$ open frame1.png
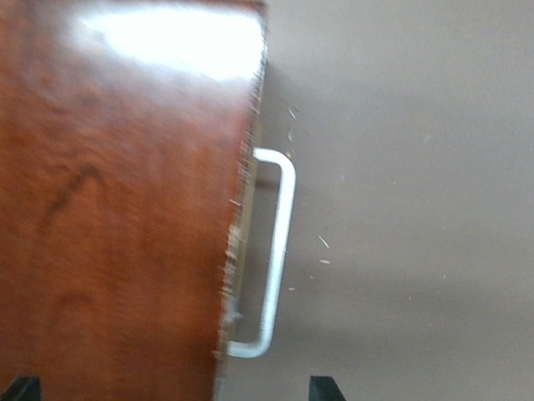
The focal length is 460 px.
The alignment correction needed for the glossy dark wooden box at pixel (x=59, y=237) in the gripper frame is 8.9 cm left and 3.6 cm up.
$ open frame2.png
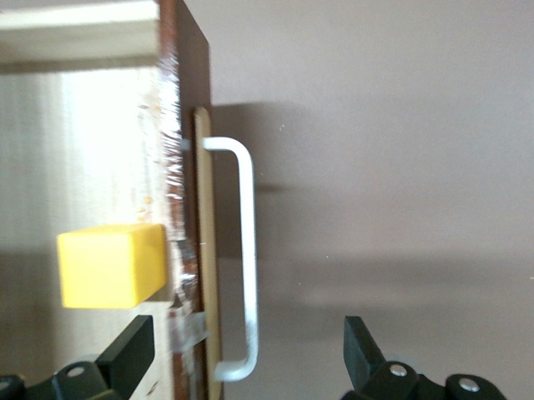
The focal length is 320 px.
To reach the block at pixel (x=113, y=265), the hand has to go left.
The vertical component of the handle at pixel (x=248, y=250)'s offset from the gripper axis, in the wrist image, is 2.6 cm up.
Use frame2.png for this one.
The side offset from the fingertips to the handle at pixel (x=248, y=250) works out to 0.4 cm left.
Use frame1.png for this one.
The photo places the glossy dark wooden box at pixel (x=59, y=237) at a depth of 31.3 cm.
